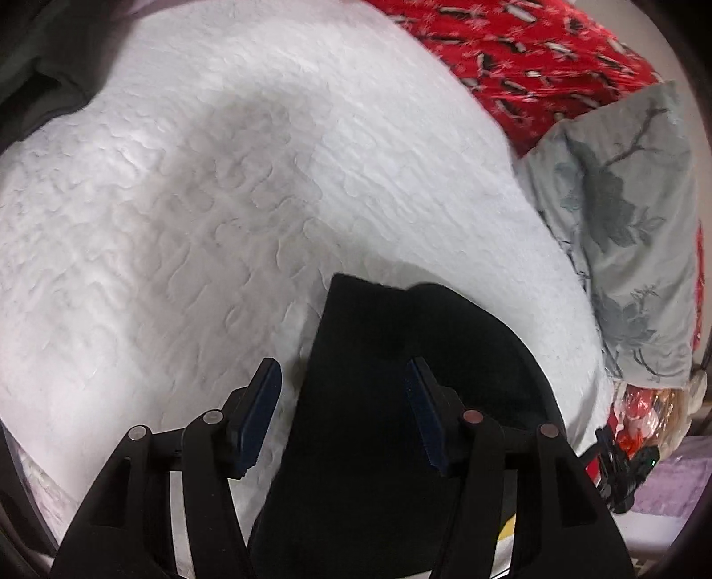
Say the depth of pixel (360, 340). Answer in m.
0.153 m.
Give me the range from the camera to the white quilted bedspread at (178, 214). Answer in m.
0.124 m.
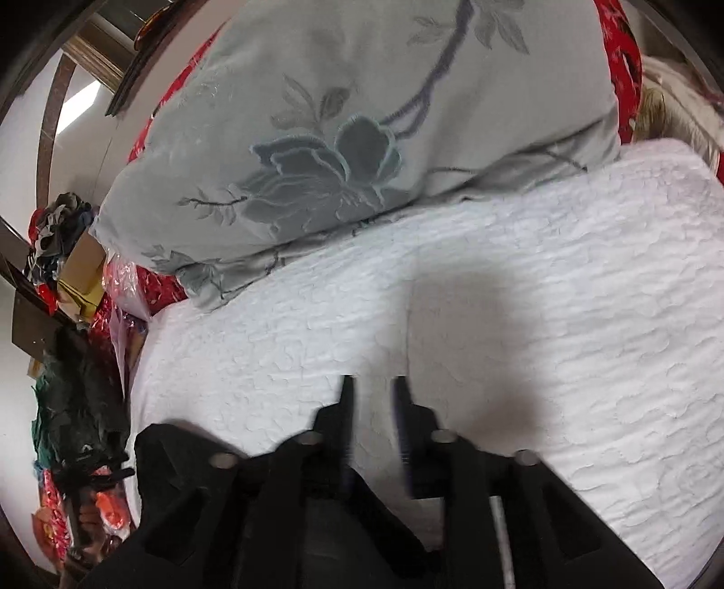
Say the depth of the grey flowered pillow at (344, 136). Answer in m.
0.172 m.
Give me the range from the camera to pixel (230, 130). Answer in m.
0.163 m.
